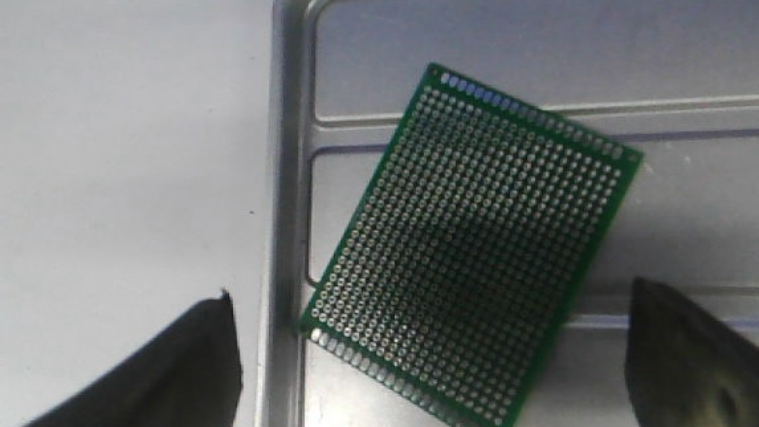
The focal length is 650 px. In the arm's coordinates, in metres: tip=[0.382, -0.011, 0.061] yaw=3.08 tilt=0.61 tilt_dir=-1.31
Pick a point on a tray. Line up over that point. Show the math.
Tray: at (684, 31)
Where the gripper would land: (477, 329)
Gap right in the picture ≈ 0.055 m
Gap up in the picture ≈ 0.073 m
Picture right, in the arm's axes = (cos(yaw), sin(yaw)) = (cos(3.08), sin(3.08)) = (-0.998, 0.062)
Picture up, in the arm's axes = (-sin(yaw), cos(yaw)) = (-0.062, -0.998)
Move = gap right · picture right + gap up · picture up = 0.055 · (-0.998, 0.062) + 0.073 · (-0.062, -0.998) = (-0.059, -0.069) m
New position = tip + move = (0.382, -0.011) + (-0.059, -0.069) = (0.323, -0.080) m
Length of the move = √((-0.059)² + (-0.069)²) = 0.091 m
Lined up to begin with (within 0.02 m)? 0.091 ≥ 0.02, so no
